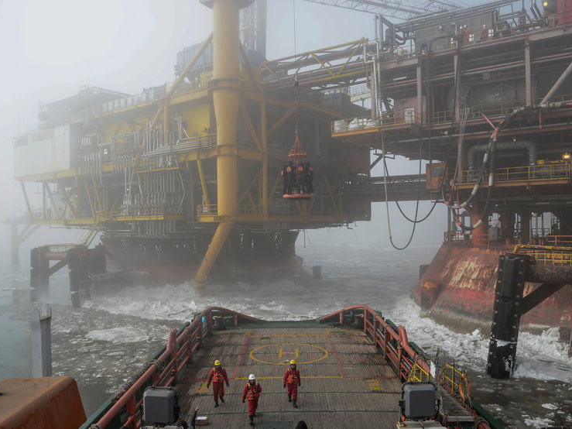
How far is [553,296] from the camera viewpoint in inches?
922

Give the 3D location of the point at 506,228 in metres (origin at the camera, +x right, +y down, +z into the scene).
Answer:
(16.43, 1.06, 32.93)

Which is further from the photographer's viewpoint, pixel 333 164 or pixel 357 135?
pixel 333 164

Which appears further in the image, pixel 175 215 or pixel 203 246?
pixel 203 246

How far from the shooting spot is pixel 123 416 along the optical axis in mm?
9978

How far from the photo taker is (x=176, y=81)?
1573 inches

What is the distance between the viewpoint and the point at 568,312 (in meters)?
22.3

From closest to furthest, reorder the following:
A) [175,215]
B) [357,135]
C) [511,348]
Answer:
[511,348]
[357,135]
[175,215]

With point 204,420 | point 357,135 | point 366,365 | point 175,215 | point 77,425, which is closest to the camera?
point 77,425

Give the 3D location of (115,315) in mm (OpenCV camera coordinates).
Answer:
(-13398, 7943, 34935)

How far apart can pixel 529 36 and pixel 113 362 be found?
103 ft

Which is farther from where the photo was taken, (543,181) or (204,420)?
(543,181)

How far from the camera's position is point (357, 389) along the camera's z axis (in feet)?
39.2

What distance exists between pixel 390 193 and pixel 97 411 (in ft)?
125

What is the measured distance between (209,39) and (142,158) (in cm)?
1265

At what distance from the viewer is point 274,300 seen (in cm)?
4010

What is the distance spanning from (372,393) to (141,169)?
35567mm

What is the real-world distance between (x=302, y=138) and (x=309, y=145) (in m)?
1.16

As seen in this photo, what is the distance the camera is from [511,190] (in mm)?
28982

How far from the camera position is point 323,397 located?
11.6m

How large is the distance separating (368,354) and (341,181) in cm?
3594

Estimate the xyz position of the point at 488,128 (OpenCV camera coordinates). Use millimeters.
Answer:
(13896, -5887, 30423)

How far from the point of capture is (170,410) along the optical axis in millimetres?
7689
